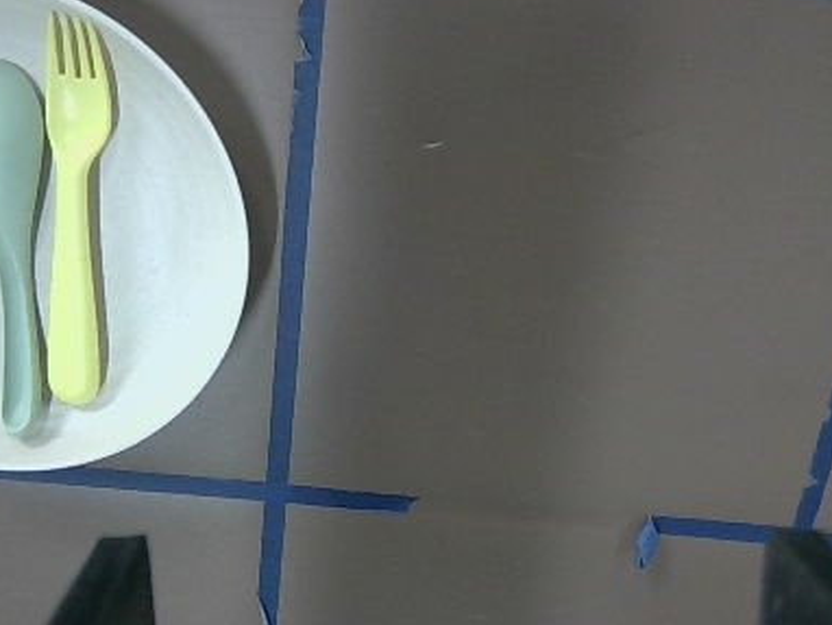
Query: The fork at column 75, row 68 — how much sideways and how much up or down to line up? I need it in cm. A rough figure will do. Answer in JSON. Use signs: + is left and up.
Result: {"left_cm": 13, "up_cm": 8}
Query: Compute the distance along the gripper's forward axis from the finger tips to the fork. I need it in cm. A rough figure will do. Answer in JSON.
Result: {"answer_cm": 23}
